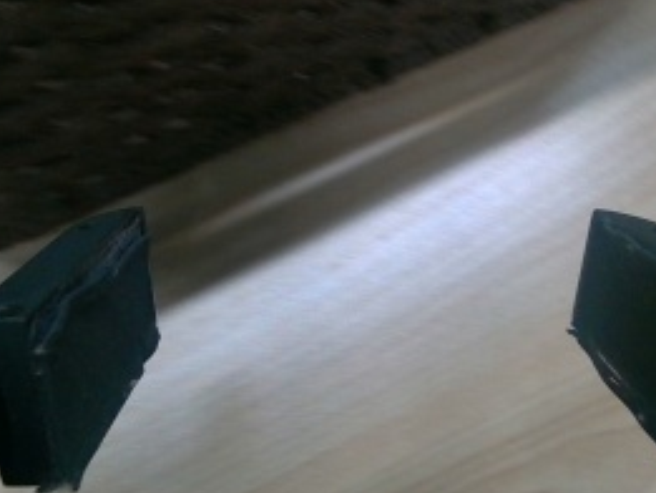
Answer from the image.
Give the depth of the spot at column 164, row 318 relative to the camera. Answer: About 155 millimeters from the camera.
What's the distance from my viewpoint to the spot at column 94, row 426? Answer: Looks like 81 millimeters.
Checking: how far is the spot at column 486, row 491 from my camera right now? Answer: Roughly 141 millimeters from the viewpoint.
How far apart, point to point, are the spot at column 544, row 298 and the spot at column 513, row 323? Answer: Best guess: 13 millimeters.
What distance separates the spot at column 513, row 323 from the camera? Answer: I'd say 158 millimeters.
